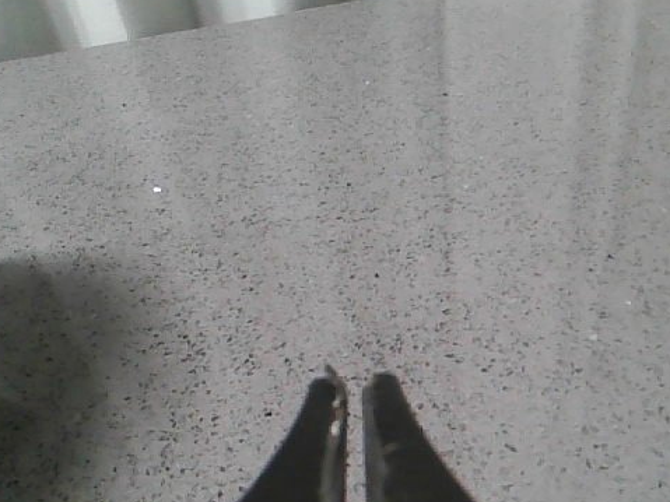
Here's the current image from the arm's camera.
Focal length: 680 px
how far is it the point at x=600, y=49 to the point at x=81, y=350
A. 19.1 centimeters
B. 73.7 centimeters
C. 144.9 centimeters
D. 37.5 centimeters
D. 37.5 centimeters
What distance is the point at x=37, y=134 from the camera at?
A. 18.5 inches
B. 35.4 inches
A. 18.5 inches
